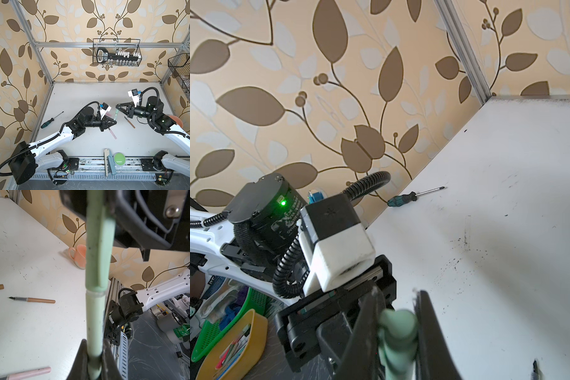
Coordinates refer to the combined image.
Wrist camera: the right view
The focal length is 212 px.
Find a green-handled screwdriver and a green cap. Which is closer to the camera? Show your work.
Green-handled screwdriver: pixel (407, 197), depth ≈ 67.2 cm
Green cap: pixel (398, 328), depth ≈ 7.0 cm
Depths: 7.0 < 67.2
Closer to the camera: green cap
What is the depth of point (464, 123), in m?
0.852
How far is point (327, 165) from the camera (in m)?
0.705
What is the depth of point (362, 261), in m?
0.135
